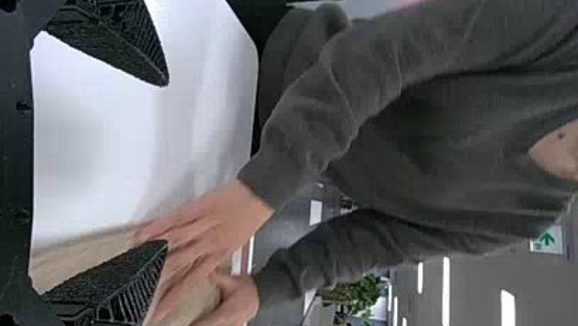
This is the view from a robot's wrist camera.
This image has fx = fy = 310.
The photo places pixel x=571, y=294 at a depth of 2442 millimetres.
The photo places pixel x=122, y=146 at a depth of 284 millimetres.
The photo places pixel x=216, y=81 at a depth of 448 millimetres.
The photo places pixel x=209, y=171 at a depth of 440 millimetres.
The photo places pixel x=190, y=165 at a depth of 391 millimetres.
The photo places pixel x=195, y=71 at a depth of 394 millimetres.
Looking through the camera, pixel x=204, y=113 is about 418 millimetres away.
